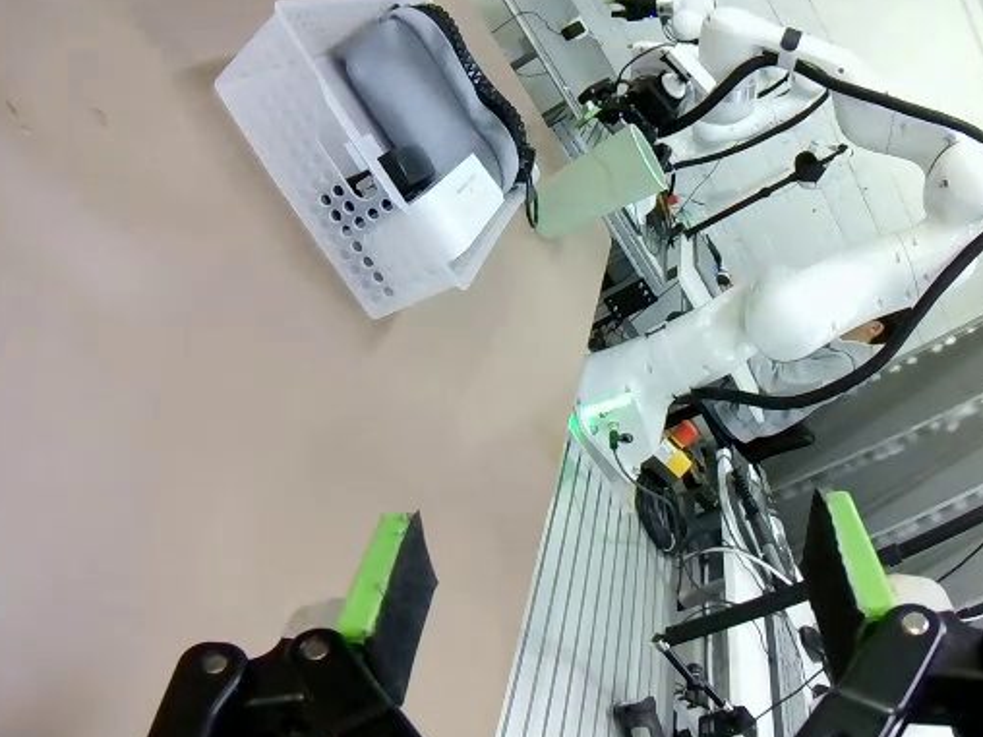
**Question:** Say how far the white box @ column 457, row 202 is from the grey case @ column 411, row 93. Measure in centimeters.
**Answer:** approximately 14.7 cm

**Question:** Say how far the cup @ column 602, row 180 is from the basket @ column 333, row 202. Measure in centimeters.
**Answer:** approximately 45.3 cm

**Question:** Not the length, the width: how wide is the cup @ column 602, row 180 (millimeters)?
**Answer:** approximately 79 mm

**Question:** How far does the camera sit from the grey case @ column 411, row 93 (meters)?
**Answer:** approximately 0.567 m

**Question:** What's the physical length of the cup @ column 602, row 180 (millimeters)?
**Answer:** approximately 168 mm

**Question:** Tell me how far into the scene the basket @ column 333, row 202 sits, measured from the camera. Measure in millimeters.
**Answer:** approximately 420 mm

